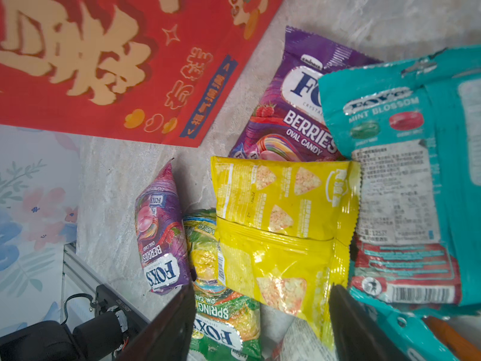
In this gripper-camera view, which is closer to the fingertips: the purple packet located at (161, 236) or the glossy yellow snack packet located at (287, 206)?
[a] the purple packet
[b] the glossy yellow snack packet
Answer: [b]
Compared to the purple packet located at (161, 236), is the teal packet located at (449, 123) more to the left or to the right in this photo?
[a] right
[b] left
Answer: [a]
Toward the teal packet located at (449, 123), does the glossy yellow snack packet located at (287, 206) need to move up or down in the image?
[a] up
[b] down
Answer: [a]
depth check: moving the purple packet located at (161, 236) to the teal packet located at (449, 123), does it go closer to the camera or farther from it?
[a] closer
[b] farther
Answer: [a]
